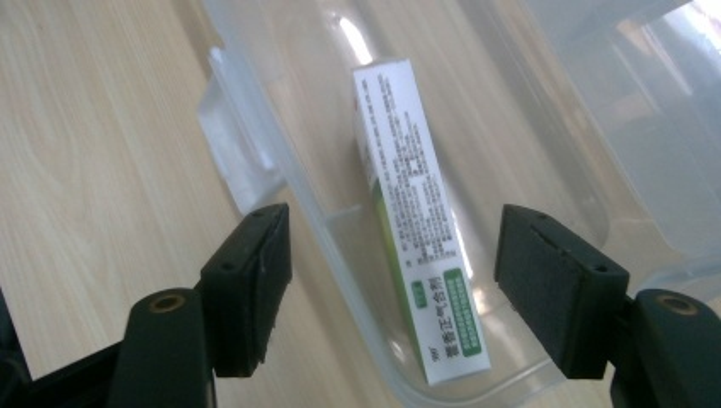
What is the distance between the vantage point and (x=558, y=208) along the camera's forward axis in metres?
0.264

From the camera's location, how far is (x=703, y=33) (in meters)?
0.282

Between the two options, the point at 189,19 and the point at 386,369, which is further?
the point at 189,19

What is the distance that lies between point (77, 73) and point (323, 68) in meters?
0.180

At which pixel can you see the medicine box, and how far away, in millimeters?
[417,237], 157 millimeters

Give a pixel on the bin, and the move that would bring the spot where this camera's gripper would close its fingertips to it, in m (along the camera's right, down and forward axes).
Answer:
[289, 170], offset (-0.039, -0.023, 0.046)

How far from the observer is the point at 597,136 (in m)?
0.271

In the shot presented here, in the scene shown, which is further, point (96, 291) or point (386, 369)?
point (96, 291)

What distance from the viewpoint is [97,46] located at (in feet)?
0.885

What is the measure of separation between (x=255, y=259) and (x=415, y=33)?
0.254m

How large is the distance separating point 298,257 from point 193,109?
13.1 centimetres

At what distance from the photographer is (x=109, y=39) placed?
0.887 feet

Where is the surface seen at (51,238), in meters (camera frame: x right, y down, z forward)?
(-0.210, 0.023, 0.251)

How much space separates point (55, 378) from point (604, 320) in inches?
3.84

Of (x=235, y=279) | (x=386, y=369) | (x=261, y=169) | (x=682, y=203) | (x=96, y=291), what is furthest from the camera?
(x=682, y=203)

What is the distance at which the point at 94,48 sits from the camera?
0.884 ft

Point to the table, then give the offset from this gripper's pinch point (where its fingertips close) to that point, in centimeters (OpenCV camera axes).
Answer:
(94,135), offset (-19.8, -5.8, 14.9)

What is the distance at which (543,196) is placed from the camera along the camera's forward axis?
0.265 m

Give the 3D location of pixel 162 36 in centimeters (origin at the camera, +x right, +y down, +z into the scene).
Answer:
(-14.5, -12.5, 27.1)

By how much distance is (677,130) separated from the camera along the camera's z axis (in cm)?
27.3
